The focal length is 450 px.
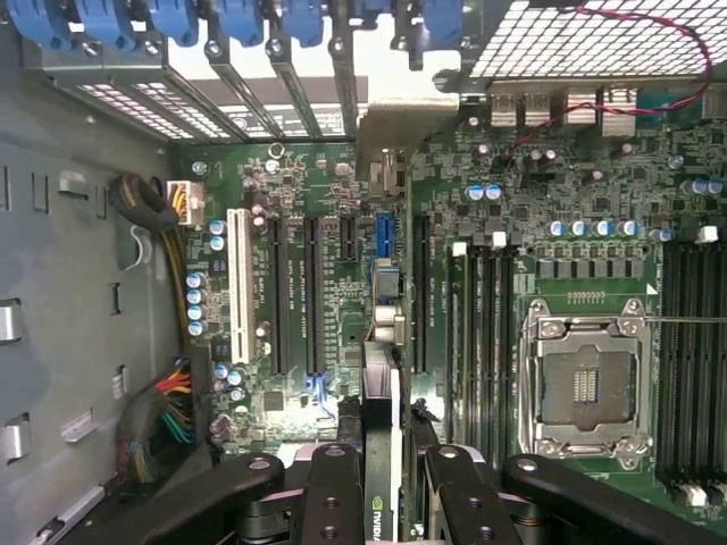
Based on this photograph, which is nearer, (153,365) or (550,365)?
(153,365)

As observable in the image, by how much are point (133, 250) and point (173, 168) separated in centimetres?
6.3

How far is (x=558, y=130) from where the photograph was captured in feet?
0.77

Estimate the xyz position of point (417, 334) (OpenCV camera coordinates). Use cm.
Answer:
(3.1, 3.2, 25.6)

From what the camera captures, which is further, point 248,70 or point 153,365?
point 153,365

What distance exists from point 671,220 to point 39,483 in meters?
0.32

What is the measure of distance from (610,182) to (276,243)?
0.19 meters

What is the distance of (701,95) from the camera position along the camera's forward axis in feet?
0.74

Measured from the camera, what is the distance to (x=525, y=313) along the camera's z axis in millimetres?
257

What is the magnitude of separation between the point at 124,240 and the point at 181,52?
0.10 meters

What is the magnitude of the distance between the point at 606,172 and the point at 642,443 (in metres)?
0.16

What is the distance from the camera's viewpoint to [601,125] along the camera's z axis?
22.3cm

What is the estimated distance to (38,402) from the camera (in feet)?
0.50

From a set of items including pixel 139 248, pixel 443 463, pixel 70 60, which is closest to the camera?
pixel 443 463

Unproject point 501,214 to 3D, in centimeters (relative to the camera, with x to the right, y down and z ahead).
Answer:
(7.9, -3.6, 25.4)

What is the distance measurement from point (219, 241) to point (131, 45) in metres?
0.12

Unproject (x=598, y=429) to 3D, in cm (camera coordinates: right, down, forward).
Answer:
(13.7, 8.8, 25.7)

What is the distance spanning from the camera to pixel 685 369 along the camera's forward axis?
0.837 ft

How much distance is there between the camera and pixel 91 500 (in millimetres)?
175

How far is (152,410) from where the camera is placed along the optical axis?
8.08 inches

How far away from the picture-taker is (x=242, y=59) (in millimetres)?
148

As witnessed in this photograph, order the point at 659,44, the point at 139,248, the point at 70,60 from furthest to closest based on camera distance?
the point at 139,248, the point at 659,44, the point at 70,60

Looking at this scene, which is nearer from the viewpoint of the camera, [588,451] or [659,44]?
[659,44]
